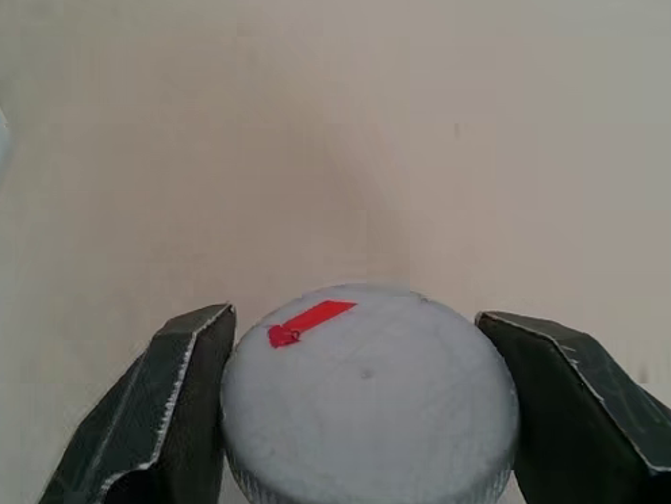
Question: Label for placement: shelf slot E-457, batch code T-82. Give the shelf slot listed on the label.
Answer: The shelf slot is E-457.

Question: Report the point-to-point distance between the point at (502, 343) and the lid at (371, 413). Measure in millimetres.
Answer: 26 millimetres.

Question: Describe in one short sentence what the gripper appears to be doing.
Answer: The gripper seems to be gripping or turning a round, ridged cap between its two fingers.

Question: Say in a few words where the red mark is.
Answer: on top of the grey round object

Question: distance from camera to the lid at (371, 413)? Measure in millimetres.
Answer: 74 millimetres.

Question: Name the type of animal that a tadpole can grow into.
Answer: a frog or toad

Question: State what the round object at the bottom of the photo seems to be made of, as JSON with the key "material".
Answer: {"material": "plastic"}

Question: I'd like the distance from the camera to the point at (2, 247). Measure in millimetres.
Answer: 132 millimetres.

